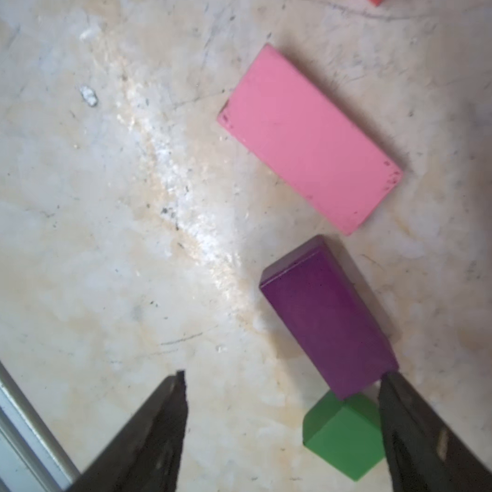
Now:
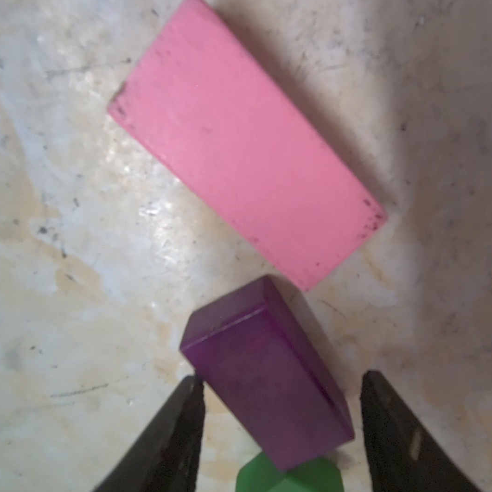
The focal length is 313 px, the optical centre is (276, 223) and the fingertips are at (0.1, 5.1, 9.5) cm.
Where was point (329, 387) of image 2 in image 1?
[374, 326]
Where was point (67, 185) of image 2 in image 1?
[182, 177]
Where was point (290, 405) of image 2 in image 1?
[342, 336]
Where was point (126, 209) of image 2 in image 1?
[219, 191]
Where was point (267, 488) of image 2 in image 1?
[328, 417]
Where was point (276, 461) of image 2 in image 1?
[335, 391]
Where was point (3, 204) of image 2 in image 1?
[141, 194]
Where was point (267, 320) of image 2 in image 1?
[321, 261]
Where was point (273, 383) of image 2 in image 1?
[327, 316]
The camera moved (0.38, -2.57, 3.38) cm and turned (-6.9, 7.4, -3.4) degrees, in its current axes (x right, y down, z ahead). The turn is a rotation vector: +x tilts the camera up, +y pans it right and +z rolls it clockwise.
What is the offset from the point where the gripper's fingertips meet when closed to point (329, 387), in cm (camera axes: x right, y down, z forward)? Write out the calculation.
Same point in image 1: (374, 326)
Lens distortion: small
Corrected for the turn = (374, 326) rotated by (6.9, -7.4, 3.4) degrees = (324, 287)
Shift in y = 287 − 387 = -100 px
Pixels from centre = 287 − 223 = 64 px
Depth = (focal length × move down − pixels from centre × move ahead) ÷ shift = (313 × (-2.57) − 64 × 3.38) ÷ (-100) = (-804.41 − 216.32) ÷ (-100) = -1020.73 ÷ (-100) = 10.2 cm
Right of the camera ≈ 1.7 cm
Down from the camera ≈ 5.0 cm
Offset = (right, down, depth) − fingertips = (1.7, 5.0, 10.2) − (0.1, 5.1, 9.5) = (1.6, -0.1, 0.7) cm
Between the fingers? maybe
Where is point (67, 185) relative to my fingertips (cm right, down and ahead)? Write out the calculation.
Same point in image 1: (182, 177)
Lens distortion: small
Corrected for the turn = (182, 177) rotated by (6.9, -7.4, 3.4) degrees = (137, 127)
Shift in x = 137 − 67 = 70 px
Pixels from centre = 137 − 276 = -139 px
Depth = (focal length × move right − pixels from centre × move ahead) ÷ shift = (313 × 0.38 − (-139) × 3.38) ÷ 70 = (118.94 − (-469.82)) ÷ 70 = 588.76 ÷ 70 = 8.4 cm
Right of the camera = (x − centre x) × depth ÷ focal length = (67 − 276) × 8.4 ÷ 313 = -5.6 cm
Down from the camera = (y − centre y) × depth ÷ focal length = (185 − 223) × 8.4 ÷ 313 = -1.0 cm
Offset = (right, down, depth) − fingertips = (-5.6, -1.0, 8.4) − (0.1, 5.1, 9.5) = (-5.7, -6.1, -1.1) cm
Between the fingers? no
